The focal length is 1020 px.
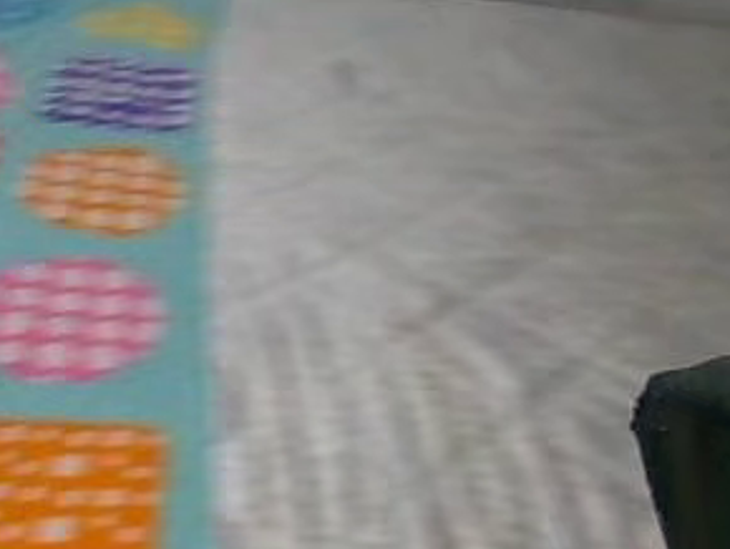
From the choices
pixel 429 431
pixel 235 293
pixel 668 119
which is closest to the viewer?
pixel 429 431

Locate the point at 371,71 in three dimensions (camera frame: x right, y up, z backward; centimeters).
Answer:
(0.3, 20.1, -105.3)

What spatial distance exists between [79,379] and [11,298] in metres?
0.092

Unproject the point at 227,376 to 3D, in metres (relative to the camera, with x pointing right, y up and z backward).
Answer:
(-0.085, -0.063, -0.625)

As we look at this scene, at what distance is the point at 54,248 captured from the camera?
703 mm

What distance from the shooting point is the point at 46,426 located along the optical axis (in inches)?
22.05

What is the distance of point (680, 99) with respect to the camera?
1119mm

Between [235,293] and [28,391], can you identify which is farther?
[235,293]

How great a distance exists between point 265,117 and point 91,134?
16.4 centimetres

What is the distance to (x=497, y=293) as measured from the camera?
75.6 cm

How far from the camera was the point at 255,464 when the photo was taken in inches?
22.29

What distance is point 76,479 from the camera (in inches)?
20.93

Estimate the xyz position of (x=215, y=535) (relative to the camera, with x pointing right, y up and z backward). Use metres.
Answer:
(-0.077, -0.134, -0.518)

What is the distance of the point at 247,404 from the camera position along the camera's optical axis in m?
0.608

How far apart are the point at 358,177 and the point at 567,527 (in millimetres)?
384

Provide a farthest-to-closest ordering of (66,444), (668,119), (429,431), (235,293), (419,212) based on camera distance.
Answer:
1. (668,119)
2. (419,212)
3. (235,293)
4. (429,431)
5. (66,444)

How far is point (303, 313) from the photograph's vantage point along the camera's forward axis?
69.5cm

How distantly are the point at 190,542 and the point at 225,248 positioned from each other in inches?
11.06

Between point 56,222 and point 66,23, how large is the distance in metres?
0.355

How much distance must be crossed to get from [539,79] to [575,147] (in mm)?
150

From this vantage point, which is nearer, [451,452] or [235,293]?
[451,452]

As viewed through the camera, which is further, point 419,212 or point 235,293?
point 419,212

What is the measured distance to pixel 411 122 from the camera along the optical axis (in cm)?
96.7
